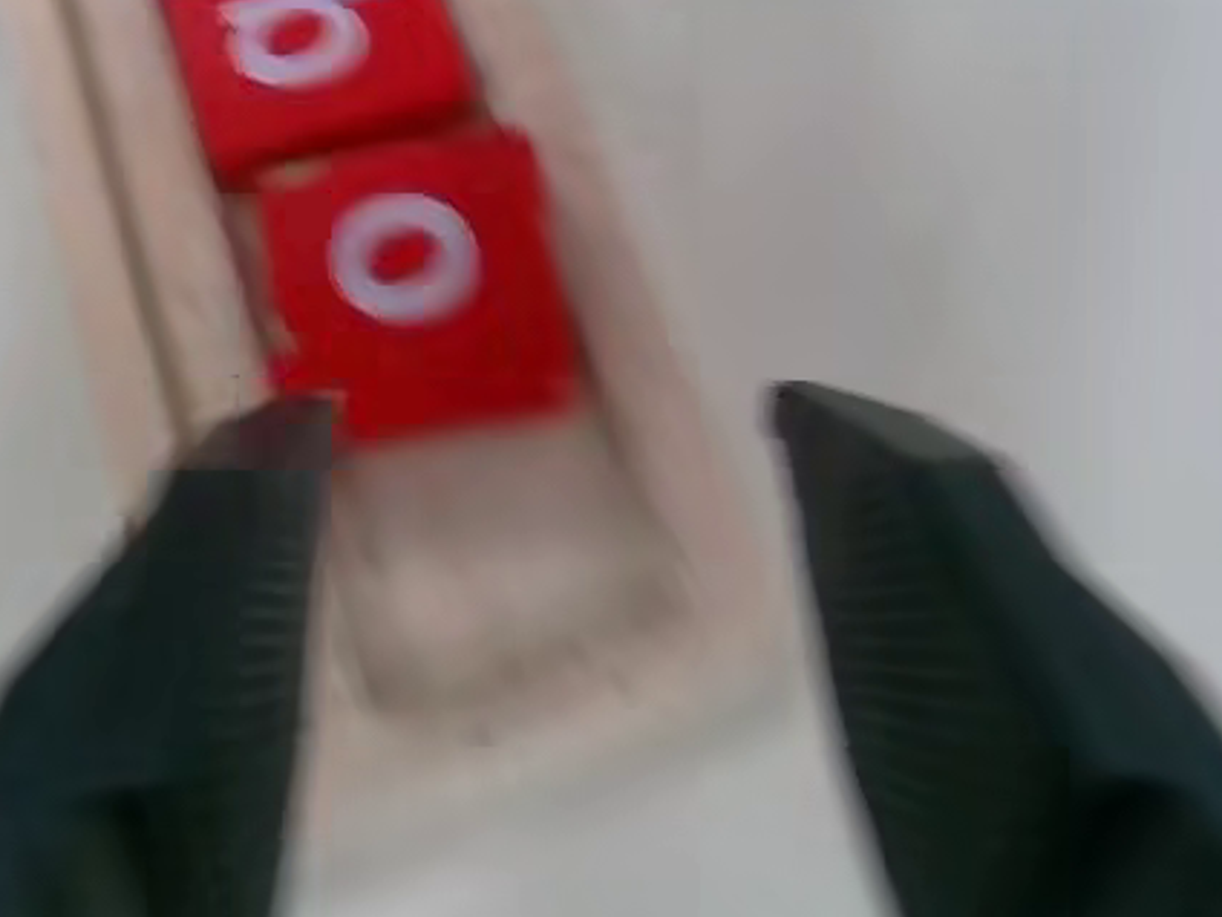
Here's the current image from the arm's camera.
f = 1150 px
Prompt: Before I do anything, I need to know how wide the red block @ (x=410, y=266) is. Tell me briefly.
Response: 3.2 cm wide.

